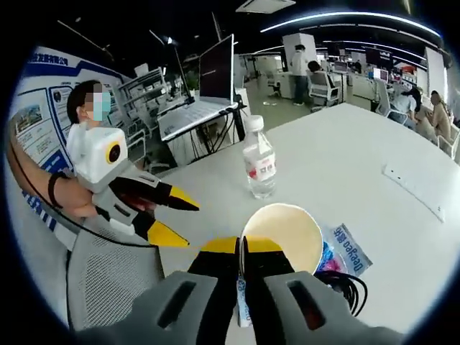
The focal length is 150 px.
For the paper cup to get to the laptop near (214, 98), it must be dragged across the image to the left.
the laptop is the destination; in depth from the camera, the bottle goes farther
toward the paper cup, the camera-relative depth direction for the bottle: closer
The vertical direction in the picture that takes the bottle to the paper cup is down.
